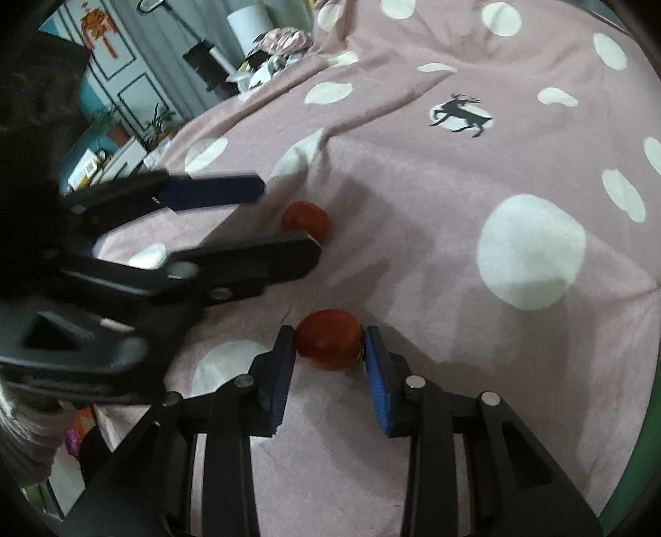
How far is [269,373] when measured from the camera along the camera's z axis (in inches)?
3.23

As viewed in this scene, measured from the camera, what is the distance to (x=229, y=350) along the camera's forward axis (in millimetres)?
145

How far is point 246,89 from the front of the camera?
0.50 meters

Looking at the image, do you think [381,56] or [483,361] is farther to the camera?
[381,56]

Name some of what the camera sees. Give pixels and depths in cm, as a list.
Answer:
- blanket [455,186]: 13.2 cm

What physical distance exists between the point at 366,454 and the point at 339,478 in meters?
0.02

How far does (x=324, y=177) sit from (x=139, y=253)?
0.23m

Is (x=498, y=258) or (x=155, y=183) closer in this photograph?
(x=155, y=183)

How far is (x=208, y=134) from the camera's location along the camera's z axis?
304 millimetres

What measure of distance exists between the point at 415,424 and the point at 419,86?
0.34m

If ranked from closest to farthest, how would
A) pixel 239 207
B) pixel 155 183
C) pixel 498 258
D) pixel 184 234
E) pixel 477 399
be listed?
1. pixel 477 399
2. pixel 155 183
3. pixel 498 258
4. pixel 239 207
5. pixel 184 234

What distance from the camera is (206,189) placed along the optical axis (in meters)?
0.12

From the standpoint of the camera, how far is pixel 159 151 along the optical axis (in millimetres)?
708

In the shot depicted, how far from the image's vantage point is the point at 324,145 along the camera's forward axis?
0.18m

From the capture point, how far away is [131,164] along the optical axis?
1373 millimetres

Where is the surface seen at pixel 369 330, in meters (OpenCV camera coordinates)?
(0.017, 0.027, 0.112)

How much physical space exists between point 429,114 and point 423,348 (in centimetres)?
22.6

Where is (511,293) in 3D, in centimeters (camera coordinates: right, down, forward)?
(10.0, 1.3, 11.6)
